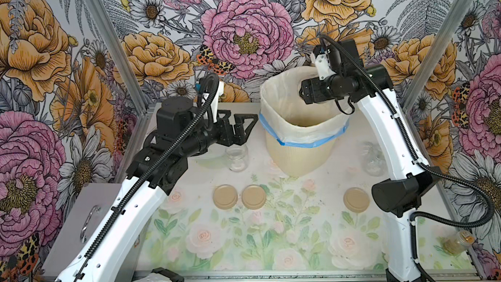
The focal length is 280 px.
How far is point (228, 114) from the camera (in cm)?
71.0
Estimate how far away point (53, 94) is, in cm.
74.5
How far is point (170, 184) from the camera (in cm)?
50.0
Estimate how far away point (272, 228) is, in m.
0.889
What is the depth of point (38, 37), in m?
0.693
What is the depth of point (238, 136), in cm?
60.0
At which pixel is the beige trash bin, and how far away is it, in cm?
(291, 160), 84.9 cm
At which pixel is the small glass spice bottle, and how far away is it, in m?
(457, 242), 0.789 m
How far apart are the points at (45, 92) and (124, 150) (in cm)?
45.2
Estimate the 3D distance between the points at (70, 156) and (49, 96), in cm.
18.5
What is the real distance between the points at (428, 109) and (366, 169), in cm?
37.8
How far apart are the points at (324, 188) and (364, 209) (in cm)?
14.7
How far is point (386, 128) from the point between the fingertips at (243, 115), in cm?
32.7
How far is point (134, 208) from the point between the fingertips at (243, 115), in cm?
33.1
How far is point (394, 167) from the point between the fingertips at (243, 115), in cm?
35.8
